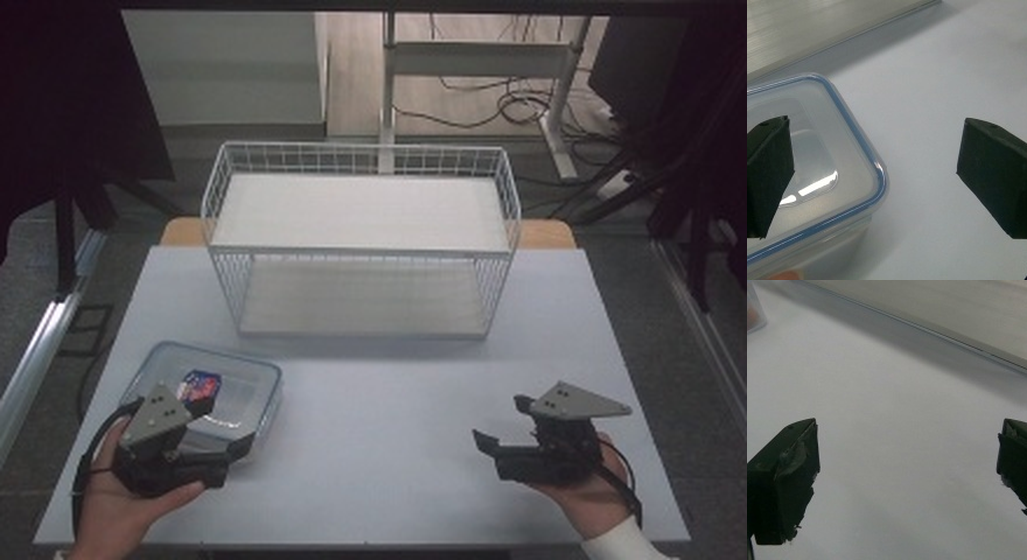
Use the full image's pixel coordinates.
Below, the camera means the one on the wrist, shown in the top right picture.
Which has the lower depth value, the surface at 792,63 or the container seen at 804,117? the container seen at 804,117
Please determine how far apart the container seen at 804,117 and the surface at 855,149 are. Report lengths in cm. 4.5 centimetres
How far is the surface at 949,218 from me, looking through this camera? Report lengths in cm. 21.6 centimetres
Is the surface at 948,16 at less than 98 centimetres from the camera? yes
